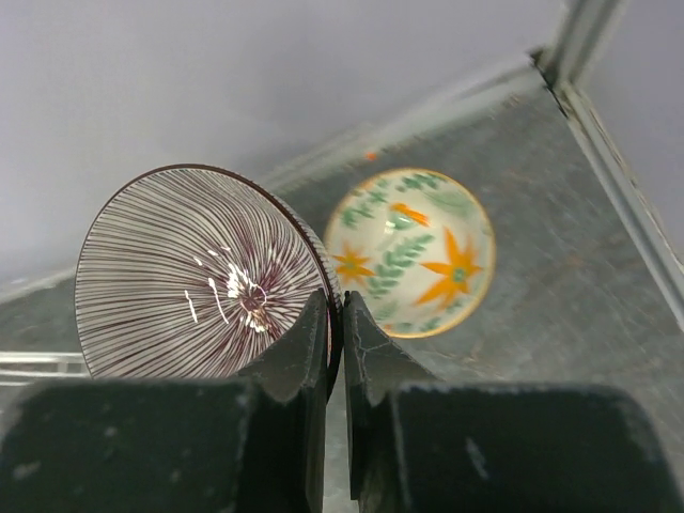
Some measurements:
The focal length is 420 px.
Between the spot at pixel (378, 292) and the spot at pixel (235, 348), which is further from where the shot was taken? -> spot at pixel (378, 292)
what's the real distance the spot at pixel (235, 348) to the spot at pixel (378, 292)
(Unit: centimeters) Roughly is fine. Leave out the unit. -> 17
In three-dimensional space, how far apart are the spot at pixel (156, 350) and the spot at pixel (352, 348)? (Unit: centimeters) Roughly is fine. Leave out the unit. -> 12
Estimate how far from the lens the spot at pixel (199, 340) is. (Unit: centimeters) Roughly is fine. Leave out the unit. -> 18
What's the range from the camera to the spot at pixel (352, 348)? (Unit: centimeters) Roughly is fine. Leave out the unit. -> 9
Range to the spot at pixel (156, 350)? (Unit: centimeters) Roughly is fine. Leave out the unit. -> 18
Does the spot at pixel (338, 461) appear deeper in the image than the spot at pixel (255, 243)? -> No.
